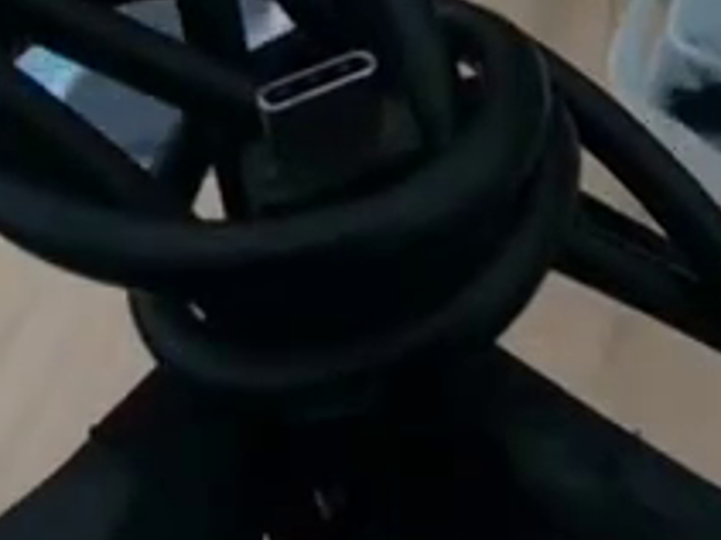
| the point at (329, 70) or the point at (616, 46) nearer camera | The point at (329, 70) |
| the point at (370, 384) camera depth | 8.5 cm |
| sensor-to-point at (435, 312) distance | 8.6 cm |
